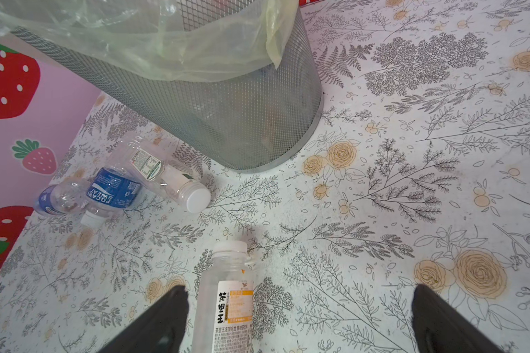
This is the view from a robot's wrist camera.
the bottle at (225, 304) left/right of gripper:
left
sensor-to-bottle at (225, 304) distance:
230 mm
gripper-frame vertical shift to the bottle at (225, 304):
down: 129 mm
